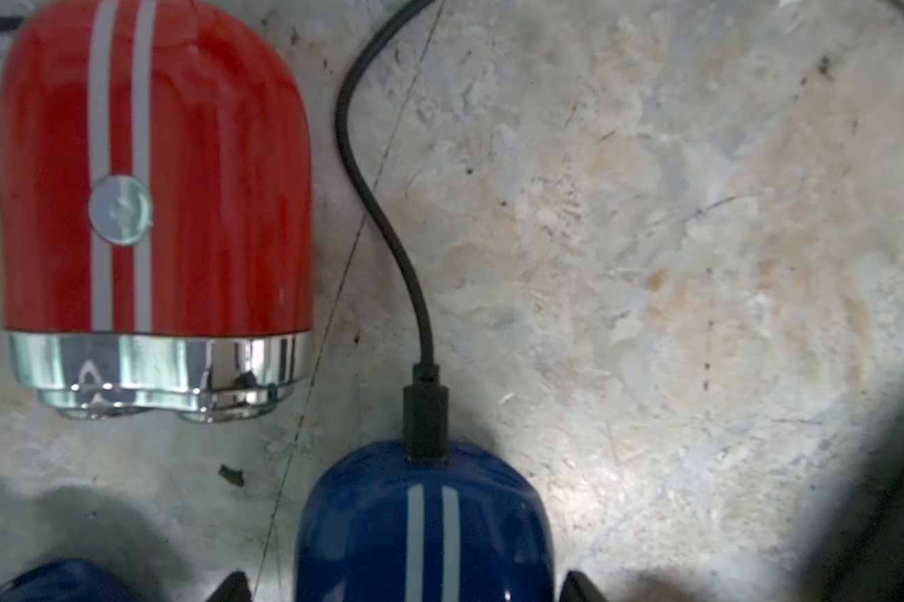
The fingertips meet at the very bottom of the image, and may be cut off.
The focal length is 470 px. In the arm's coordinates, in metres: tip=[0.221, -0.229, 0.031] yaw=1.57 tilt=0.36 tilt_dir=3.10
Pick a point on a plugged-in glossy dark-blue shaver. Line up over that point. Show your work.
Plugged-in glossy dark-blue shaver: pixel (481, 547)
Spot straight below the gripper: (404, 586)
Error right in the image ~ 0.014 m
Error up in the image ~ 0.012 m
Image right, in the arm's axes = (cos(yaw), sin(yaw)) = (cos(1.57), sin(1.57)) = (0.001, 1.000)
Image up, in the arm's axes = (-sin(yaw), cos(yaw)) = (-1.000, 0.001)
Move = error right * image right + error up * image up = 0.014 * (0.001, 1.000) + 0.012 * (-1.000, 0.001) = (-0.012, 0.014) m
Goal = tip + move = (0.221, -0.229) + (-0.012, 0.014) = (0.209, -0.215) m
Distance to move = sqrt((-0.012)**2 + 0.014**2) = 0.018 m
Lined up before moving (within 0.02 m)? 0.018 < 0.02, so yes
